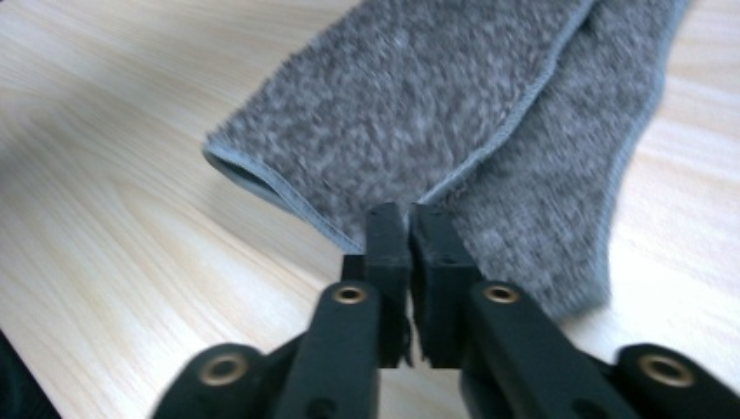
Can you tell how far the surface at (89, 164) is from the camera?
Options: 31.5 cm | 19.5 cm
19.5 cm
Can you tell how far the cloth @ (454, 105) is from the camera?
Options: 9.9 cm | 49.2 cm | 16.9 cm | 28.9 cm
16.9 cm
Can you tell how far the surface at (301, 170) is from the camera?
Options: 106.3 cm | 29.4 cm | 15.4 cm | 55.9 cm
15.4 cm
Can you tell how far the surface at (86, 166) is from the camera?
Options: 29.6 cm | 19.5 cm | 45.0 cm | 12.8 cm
19.5 cm
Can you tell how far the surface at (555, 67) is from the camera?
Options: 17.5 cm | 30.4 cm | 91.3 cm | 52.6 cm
17.5 cm
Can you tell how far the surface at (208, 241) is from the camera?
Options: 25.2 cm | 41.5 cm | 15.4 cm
15.4 cm
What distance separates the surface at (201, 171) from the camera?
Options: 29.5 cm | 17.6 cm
17.6 cm
